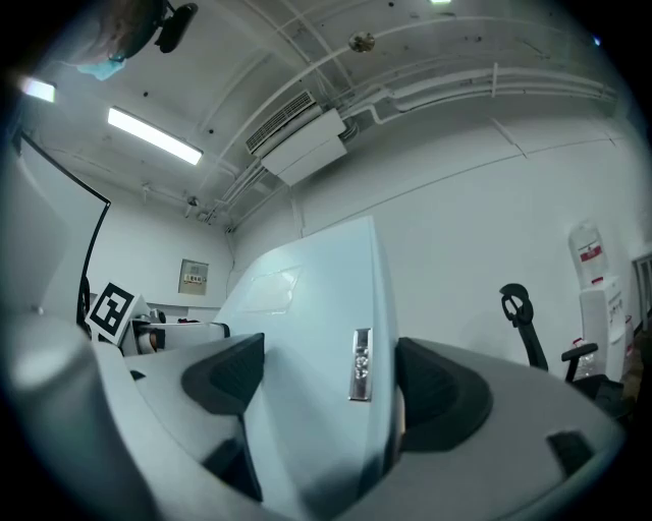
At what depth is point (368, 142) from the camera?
1.690 meters

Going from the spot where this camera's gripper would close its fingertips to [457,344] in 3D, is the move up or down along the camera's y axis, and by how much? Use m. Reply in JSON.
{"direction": "down", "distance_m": 0.549}

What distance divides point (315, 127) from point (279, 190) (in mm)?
1145

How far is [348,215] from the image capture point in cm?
158.3

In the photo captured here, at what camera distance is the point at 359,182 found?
1.621 metres

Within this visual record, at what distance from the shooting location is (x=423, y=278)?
3.508 ft

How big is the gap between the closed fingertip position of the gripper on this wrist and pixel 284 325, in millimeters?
26

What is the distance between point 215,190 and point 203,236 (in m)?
0.887

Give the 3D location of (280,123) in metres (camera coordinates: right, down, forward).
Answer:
(-0.465, -1.358, 1.197)

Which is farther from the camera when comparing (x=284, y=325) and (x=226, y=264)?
(x=226, y=264)

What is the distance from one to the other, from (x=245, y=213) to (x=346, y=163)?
207.9 cm

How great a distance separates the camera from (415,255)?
1.141m

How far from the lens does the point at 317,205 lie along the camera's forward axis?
1.889 meters

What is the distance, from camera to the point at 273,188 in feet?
7.738

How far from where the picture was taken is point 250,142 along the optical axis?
1361 millimetres

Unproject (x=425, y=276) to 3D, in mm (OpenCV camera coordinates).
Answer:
(753, 127, 1064)

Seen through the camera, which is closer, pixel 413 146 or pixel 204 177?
pixel 413 146

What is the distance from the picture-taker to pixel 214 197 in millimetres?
2155

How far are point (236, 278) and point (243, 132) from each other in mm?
2290

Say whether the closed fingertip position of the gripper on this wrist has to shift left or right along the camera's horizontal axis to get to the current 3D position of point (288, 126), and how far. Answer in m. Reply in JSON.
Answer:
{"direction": "left", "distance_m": 0.383}

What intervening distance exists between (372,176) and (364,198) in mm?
302

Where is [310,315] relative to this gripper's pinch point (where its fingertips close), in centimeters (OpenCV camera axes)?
(-0.6, -1.2, 0.1)

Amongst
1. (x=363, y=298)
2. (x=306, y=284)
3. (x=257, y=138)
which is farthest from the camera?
(x=257, y=138)

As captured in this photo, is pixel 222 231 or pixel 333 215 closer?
pixel 333 215

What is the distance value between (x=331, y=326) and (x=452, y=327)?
1.258 metres

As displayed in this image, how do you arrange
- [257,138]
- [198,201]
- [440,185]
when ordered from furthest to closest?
[198,201]
[257,138]
[440,185]

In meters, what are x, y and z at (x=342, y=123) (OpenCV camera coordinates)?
(0.155, -1.377, 1.247)
